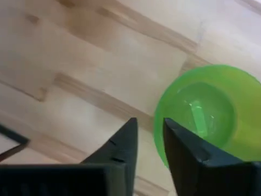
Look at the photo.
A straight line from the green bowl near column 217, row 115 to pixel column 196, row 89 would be 1.6in long.
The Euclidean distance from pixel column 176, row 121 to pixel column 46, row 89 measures 6.2in.
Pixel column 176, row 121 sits 8.2in from the camera.
